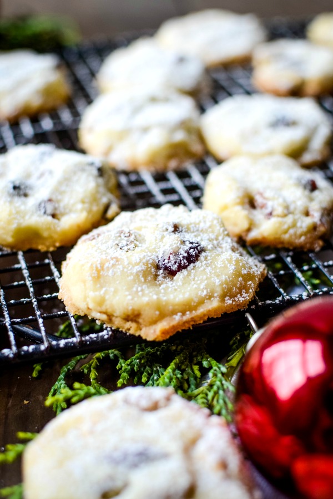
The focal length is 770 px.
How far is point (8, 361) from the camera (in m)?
0.21
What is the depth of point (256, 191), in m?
0.26
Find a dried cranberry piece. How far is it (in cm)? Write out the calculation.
Pixel: (180, 258)
Endpoints: (159, 269), (201, 245)
Size in pixels = √((201 − 159)² + (269 − 245)²) = 48 px
Real size ≈ 1.4 cm
Distance = focal length × real size / size in pixels = 770 × 1.4 / 48 = 22.5 cm
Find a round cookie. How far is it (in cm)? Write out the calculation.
Pixel: (159, 271)
Endpoints: (62, 278), (262, 266)
Size in pixels = √((262 − 62)² + (278 − 266)²) = 200 px
Real size ≈ 5.8 cm
Distance = focal length × real size / size in pixels = 770 × 5.8 / 200 = 22.3 cm
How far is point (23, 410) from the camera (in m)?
0.22
